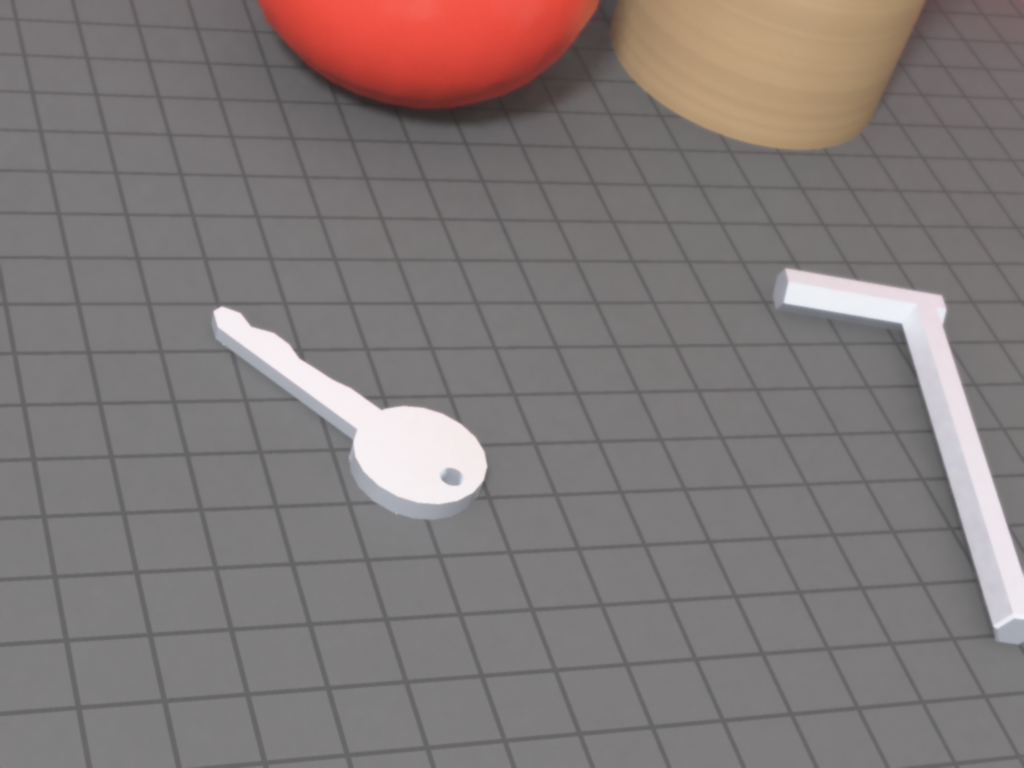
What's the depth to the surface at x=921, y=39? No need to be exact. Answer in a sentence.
The depth of the surface at x=921, y=39 is 18 inches.
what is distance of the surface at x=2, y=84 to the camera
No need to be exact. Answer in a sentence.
The camera's distance to the surface at x=2, y=84 comes out to 14 inches.
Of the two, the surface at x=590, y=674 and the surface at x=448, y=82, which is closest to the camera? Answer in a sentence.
Of the surface at x=590, y=674 and the surface at x=448, y=82, the one in front from the camera's view is the surface at x=590, y=674.
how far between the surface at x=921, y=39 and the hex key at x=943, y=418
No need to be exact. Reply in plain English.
Straight-line distance, the surface at x=921, y=39 to the hex key at x=943, y=418: 6 inches.
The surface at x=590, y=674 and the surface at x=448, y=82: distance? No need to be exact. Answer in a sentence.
The vector from the surface at x=590, y=674 to the surface at x=448, y=82 has a length of 5 inches.
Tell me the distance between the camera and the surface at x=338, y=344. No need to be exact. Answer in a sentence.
The camera's distance to the surface at x=338, y=344 comes out to 13 inches.
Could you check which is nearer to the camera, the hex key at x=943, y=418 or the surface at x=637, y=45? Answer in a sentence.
Comparing how far the hex key at x=943, y=418 and the surface at x=637, y=45 are from the camera, the nearer is the hex key at x=943, y=418.
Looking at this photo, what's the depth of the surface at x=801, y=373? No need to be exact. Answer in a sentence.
From the lens, the surface at x=801, y=373 is about 14 inches away.
